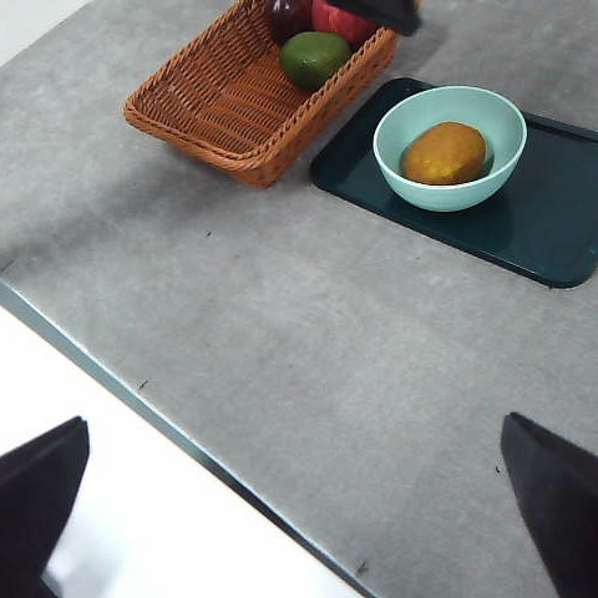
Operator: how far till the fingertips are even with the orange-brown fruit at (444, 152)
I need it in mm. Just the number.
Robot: 365
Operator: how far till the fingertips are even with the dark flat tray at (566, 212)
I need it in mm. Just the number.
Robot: 348
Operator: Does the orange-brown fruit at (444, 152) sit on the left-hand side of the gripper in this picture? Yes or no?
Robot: no
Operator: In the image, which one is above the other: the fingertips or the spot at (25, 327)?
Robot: the spot at (25, 327)
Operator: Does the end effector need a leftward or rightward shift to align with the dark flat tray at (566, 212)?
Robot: right
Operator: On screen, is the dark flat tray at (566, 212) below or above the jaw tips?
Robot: above
